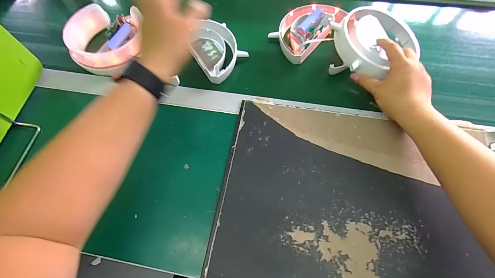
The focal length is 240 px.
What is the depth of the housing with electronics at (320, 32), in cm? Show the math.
Endpoints: (339, 7), (287, 60)
True size ~ 14.4 cm
Size in pixels = sqrt((339 - 287)**2 + (60 - 7)**2) = 74 px
Distance from the camera = focal length * true size / size in pixels = 240 * 14.4 / 74 = 46.7 cm
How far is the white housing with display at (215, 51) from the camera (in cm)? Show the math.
Endpoints: (198, 26), (232, 70)
True size ~ 10.8 cm
Size in pixels = sqrt((232 - 198)**2 + (70 - 26)**2) = 56 px
Distance from the camera = focal length * true size / size in pixels = 240 * 10.8 / 56 = 46.3 cm
